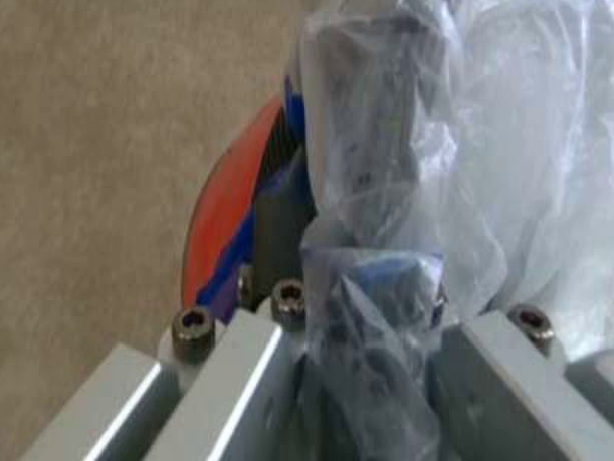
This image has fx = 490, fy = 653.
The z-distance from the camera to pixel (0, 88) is 57.1 centimetres.
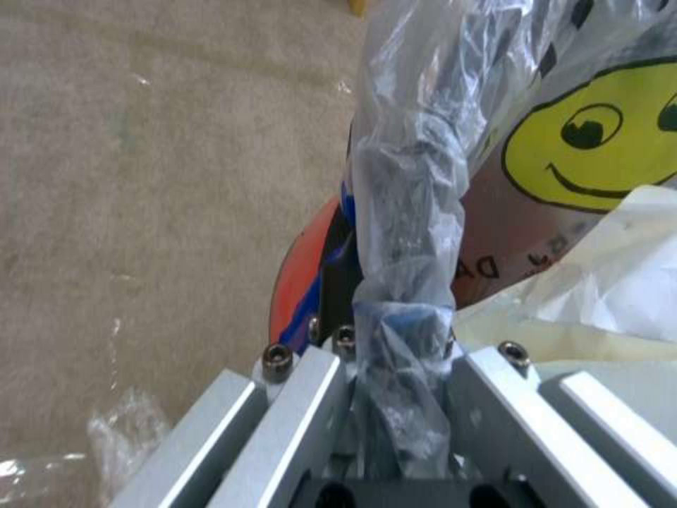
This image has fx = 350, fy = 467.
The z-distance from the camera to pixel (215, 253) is 53.9 centimetres.
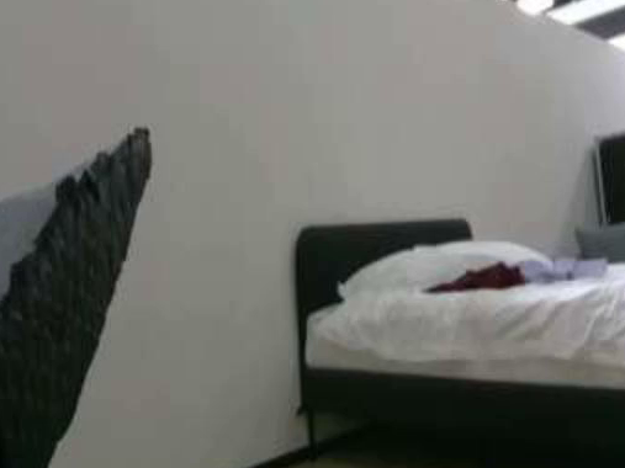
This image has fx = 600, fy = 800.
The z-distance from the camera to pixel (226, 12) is 271.2 centimetres.
